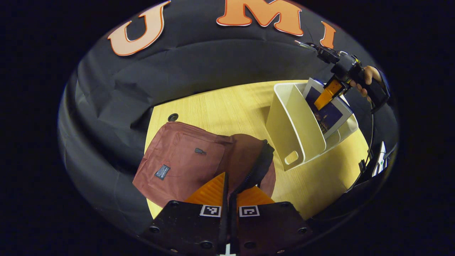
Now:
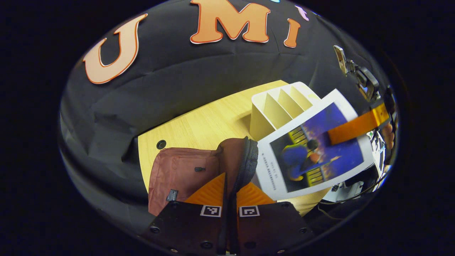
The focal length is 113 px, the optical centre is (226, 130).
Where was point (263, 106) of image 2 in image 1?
[287, 99]
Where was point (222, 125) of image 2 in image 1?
[239, 110]
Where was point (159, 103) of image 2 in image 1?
[179, 78]
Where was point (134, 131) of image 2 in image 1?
[151, 101]
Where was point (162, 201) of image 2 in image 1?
[151, 174]
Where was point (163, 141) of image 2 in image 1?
[176, 115]
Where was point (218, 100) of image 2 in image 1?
[242, 85]
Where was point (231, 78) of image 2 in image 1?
[259, 65]
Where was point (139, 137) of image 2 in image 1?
[155, 107]
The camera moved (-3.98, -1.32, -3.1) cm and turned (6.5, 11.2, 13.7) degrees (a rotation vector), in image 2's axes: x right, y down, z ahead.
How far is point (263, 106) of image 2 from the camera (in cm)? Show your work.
In image 1: (287, 99)
Lens distortion: too large to triangulate
Depth by eye ≈ 43.4 cm
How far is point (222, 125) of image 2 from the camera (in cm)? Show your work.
In image 1: (239, 110)
Lens distortion: small
With the camera's turn undone = (239, 110) rotated by (-6.5, -11.2, -13.7) degrees = (213, 123)
Shift in x = 213 − 222 = -9 px, too small to triangulate
Depth by eye ≈ 52.4 cm
